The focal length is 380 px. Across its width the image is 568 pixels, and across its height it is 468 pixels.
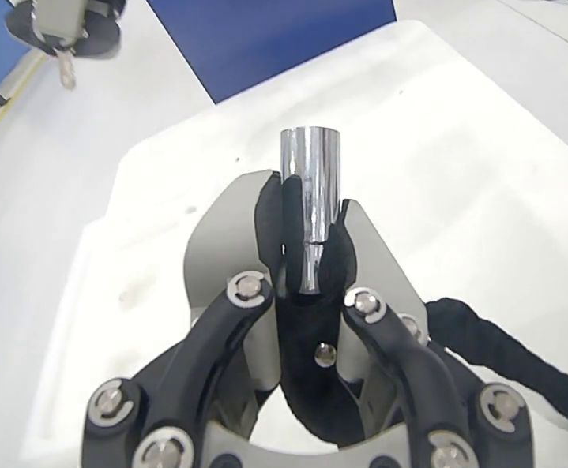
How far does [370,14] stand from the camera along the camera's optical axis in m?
0.655

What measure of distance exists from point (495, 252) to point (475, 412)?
0.288 metres

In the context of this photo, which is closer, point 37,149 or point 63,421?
point 63,421

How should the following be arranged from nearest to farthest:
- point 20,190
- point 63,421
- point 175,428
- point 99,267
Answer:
point 175,428
point 63,421
point 99,267
point 20,190

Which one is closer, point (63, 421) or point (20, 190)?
point (63, 421)

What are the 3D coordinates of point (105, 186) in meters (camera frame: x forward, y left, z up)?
(1.937, 0.899, 0.240)

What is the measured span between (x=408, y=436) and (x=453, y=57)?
22.24 inches

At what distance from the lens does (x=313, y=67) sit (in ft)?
2.102

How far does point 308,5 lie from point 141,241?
49.4 centimetres

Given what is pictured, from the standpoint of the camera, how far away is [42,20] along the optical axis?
0.192 meters

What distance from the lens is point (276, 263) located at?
0.378 ft

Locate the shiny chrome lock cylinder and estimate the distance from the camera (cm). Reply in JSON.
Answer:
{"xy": [311, 179], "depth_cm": 12.4}

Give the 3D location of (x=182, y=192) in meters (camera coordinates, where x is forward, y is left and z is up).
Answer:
(0.505, 0.133, 0.055)

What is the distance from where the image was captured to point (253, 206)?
11.2 centimetres

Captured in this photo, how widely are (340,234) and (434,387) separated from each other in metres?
0.053

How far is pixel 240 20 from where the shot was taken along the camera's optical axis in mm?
656

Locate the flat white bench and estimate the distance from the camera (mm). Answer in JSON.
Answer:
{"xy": [536, 210], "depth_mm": 324}

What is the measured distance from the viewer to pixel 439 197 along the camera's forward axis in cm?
37.7

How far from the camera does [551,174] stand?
338 mm
